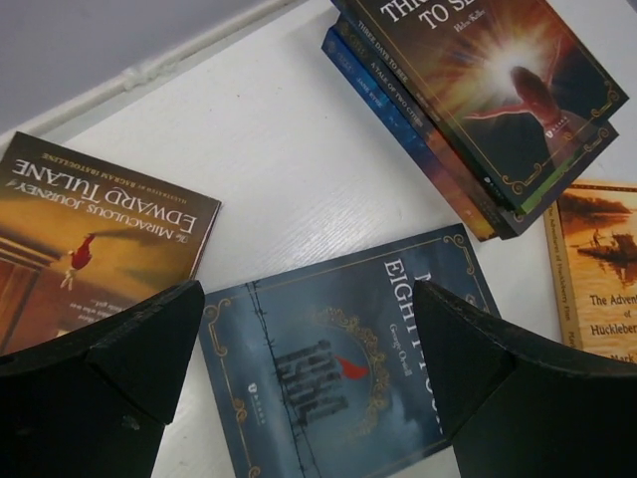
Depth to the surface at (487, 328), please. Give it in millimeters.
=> 93 millimeters.
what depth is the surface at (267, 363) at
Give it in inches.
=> 9.3 inches.
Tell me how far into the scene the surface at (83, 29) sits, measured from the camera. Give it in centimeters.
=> 22.3 centimeters.
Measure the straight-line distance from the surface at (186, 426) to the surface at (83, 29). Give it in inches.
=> 9.5 inches.
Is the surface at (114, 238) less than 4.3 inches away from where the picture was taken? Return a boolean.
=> False
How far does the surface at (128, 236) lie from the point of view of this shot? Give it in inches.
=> 9.3 inches.
